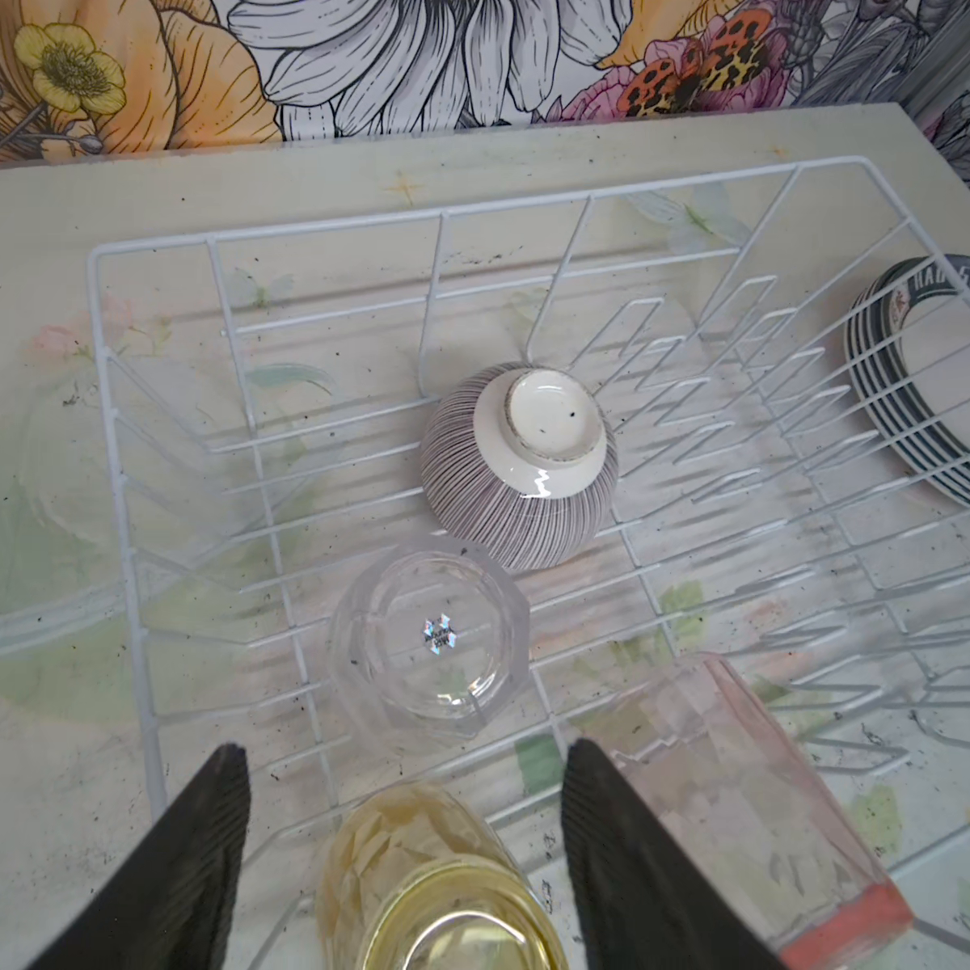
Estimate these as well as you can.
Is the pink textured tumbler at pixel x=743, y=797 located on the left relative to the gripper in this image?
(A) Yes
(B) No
(B) No
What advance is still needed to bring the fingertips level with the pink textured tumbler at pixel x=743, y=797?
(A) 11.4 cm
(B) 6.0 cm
(B) 6.0 cm
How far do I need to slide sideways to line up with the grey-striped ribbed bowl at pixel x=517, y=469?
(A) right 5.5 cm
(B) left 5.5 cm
(A) right 5.5 cm
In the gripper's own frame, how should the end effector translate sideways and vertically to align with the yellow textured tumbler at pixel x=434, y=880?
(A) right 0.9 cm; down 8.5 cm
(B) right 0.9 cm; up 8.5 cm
(A) right 0.9 cm; down 8.5 cm
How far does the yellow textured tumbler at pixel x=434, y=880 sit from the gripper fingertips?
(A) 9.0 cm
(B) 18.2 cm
(A) 9.0 cm
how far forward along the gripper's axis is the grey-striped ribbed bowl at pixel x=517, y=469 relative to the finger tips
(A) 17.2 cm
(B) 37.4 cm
(A) 17.2 cm
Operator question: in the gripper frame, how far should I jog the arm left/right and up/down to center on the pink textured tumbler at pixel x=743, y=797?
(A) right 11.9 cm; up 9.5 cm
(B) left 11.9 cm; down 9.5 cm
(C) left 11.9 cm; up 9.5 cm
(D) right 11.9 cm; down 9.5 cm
(D) right 11.9 cm; down 9.5 cm
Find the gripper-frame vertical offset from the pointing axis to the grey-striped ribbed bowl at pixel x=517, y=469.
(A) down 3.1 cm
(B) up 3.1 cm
(A) down 3.1 cm
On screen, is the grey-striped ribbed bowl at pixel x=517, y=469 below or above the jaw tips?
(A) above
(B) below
(A) above
